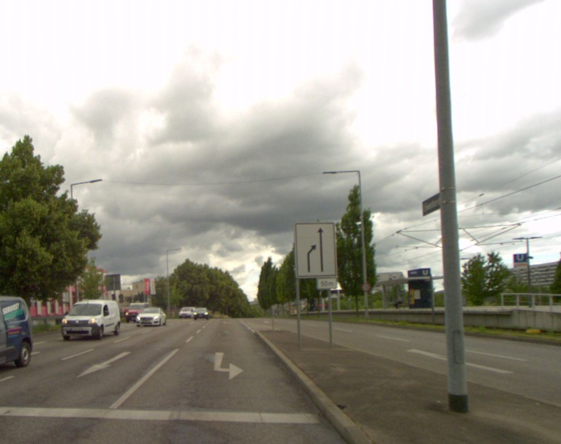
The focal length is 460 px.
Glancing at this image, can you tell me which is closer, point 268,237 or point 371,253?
point 268,237

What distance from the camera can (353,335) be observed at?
22292 millimetres

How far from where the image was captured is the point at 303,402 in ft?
24.4

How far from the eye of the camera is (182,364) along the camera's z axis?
37.2ft

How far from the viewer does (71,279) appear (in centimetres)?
2989

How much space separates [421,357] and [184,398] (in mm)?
8471

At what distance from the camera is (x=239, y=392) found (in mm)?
8210

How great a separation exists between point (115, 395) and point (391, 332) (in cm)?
1867

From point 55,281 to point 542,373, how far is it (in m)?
25.0

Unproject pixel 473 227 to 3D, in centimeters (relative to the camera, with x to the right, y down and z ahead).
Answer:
(1373, 82, 4064)

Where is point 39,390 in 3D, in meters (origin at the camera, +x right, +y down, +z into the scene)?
(-4.59, 3.14, 7.65)

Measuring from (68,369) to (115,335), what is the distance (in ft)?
39.3

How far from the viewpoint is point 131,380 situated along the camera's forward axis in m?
8.79

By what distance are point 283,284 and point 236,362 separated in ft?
176

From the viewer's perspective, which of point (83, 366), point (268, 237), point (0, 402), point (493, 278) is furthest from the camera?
point (493, 278)

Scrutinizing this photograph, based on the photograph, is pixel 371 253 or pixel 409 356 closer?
pixel 409 356

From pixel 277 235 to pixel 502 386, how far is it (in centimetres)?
666

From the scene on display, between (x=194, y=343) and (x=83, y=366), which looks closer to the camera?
(x=83, y=366)

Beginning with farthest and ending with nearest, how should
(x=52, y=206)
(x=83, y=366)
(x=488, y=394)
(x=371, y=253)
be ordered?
(x=371, y=253)
(x=52, y=206)
(x=83, y=366)
(x=488, y=394)

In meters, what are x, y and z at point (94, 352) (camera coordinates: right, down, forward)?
(-6.26, 4.27, 14.15)

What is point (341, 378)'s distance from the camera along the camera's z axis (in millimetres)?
9100

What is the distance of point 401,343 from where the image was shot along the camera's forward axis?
1826 centimetres

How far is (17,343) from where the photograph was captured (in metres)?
9.35
